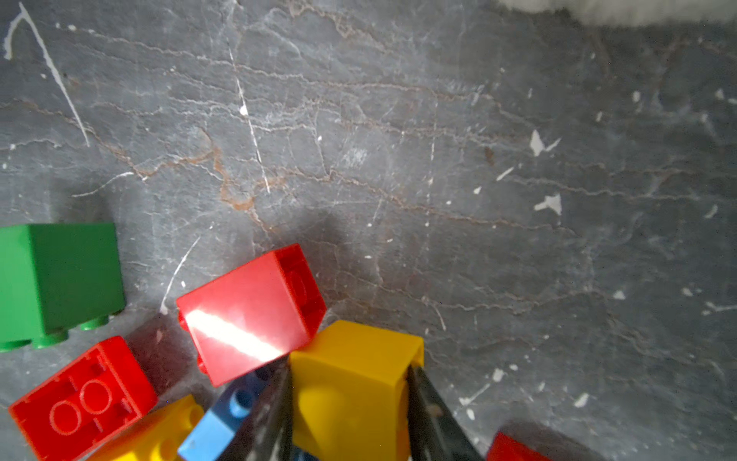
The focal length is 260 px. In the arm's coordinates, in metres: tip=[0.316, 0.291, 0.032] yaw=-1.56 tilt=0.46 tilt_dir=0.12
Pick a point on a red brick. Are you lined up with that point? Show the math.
Red brick: at (247, 315)
Where the gripper would land: (356, 378)
Offset right in the picture ~ -0.037 m
Offset up in the picture ~ 0.024 m
Picture right, in the arm's axes = (cos(yaw), sin(yaw)) = (cos(-1.56), sin(-1.56)) = (0.011, -1.000)
Picture up, in the arm's axes = (-sin(yaw), cos(yaw)) = (1.000, 0.011)
Move = offset right * picture right + offset up * picture up = -0.037 * (0.011, -1.000) + 0.024 * (1.000, 0.011) = (0.024, 0.037) m
Goal = tip + move = (0.316, 0.291) + (0.024, 0.037) = (0.340, 0.328) m
Distance to move = sqrt(0.024**2 + 0.037**2) = 0.044 m
Lined up (within 0.02 m)? 0.044 >= 0.02, so no
